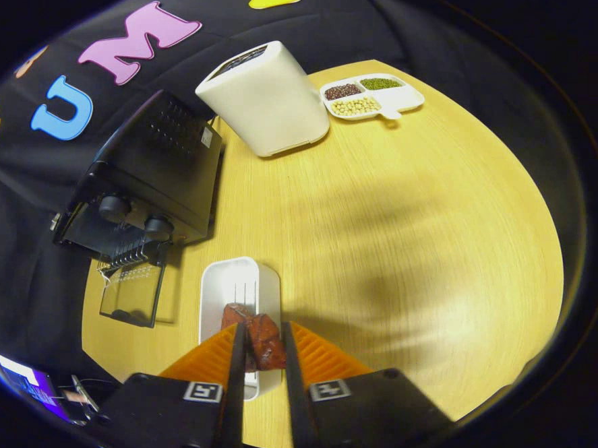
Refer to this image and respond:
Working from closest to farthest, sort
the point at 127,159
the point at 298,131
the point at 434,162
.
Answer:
the point at 127,159 → the point at 434,162 → the point at 298,131

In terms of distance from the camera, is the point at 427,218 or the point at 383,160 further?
the point at 383,160

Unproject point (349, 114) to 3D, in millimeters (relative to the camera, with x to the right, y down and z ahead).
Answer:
(81, -183, 284)

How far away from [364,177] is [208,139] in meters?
0.265

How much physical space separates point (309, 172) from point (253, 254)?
144mm

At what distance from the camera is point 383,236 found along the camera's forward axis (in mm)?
210

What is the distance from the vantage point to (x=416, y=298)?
0.555 feet

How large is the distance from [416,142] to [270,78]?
0.633ft

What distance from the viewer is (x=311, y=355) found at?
0.302 ft

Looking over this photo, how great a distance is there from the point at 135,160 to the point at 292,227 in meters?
0.207

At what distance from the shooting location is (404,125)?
254 mm

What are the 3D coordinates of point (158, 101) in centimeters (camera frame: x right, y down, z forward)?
(-20.5, -23.0, 24.1)

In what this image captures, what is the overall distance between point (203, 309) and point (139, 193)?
0.529 feet

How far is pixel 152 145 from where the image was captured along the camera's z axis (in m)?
0.218

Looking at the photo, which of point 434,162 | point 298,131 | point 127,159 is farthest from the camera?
point 298,131

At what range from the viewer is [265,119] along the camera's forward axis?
24.5 centimetres

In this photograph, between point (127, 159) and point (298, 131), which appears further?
point (298, 131)

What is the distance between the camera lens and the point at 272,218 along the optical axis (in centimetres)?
27.9

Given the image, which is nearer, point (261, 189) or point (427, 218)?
point (427, 218)

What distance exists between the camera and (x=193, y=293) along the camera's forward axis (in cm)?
27.3

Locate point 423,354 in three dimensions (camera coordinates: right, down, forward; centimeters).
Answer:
(11.9, 12.7, 14.0)

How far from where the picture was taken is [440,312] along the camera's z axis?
153mm

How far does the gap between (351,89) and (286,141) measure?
17.9cm
